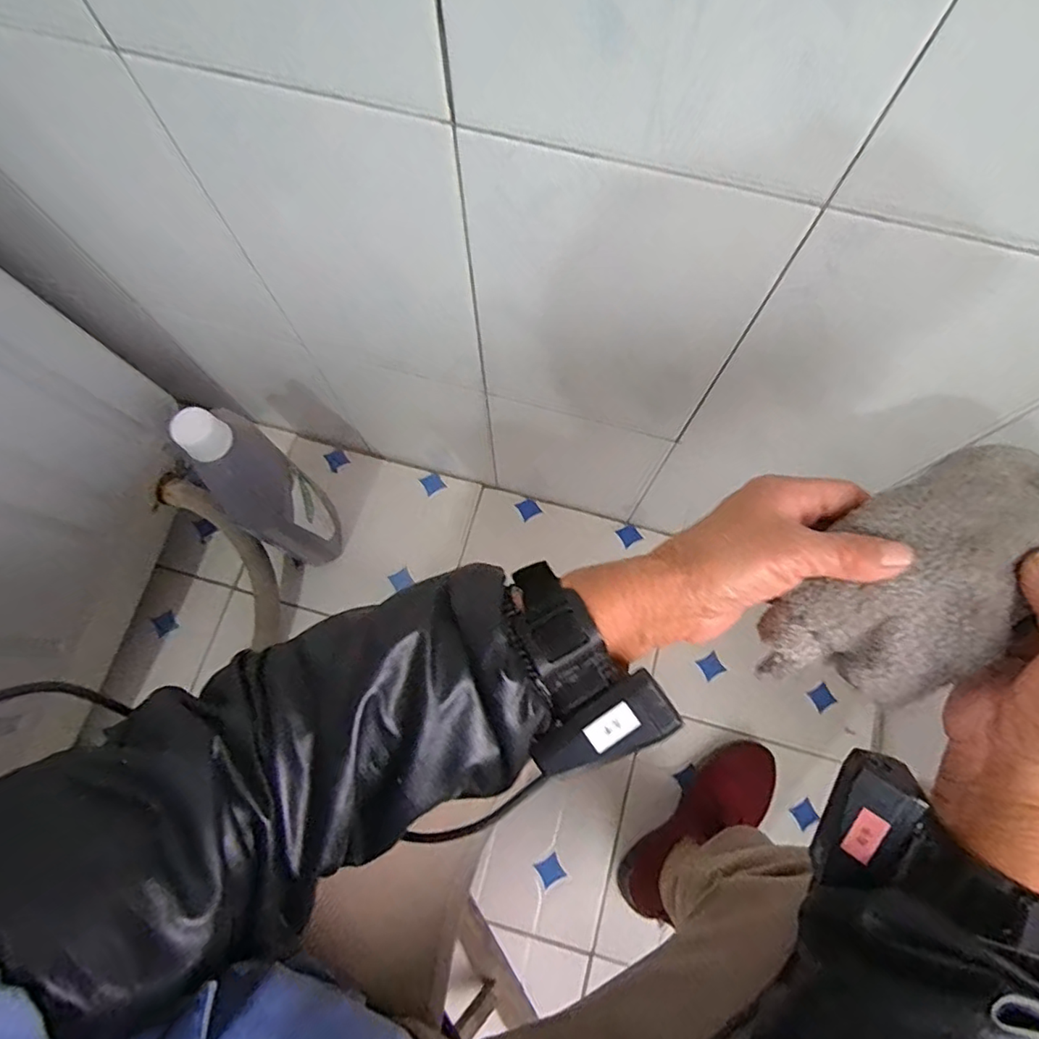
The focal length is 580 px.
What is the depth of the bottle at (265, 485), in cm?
70.6
